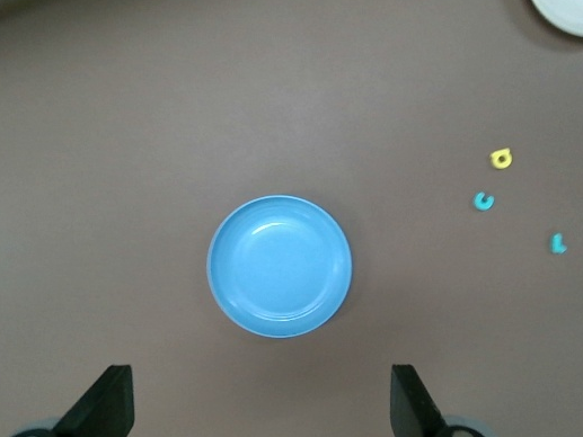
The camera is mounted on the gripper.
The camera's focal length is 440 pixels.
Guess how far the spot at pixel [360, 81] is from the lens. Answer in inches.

approx. 23.8 in

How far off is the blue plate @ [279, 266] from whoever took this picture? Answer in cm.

approx. 61.8 cm

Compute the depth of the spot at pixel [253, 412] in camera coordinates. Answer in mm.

approx. 637 mm

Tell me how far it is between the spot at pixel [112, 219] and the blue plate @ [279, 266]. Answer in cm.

approx. 24.7 cm

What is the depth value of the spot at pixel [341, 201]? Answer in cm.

approx. 61.7 cm

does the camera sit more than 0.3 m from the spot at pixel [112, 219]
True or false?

true

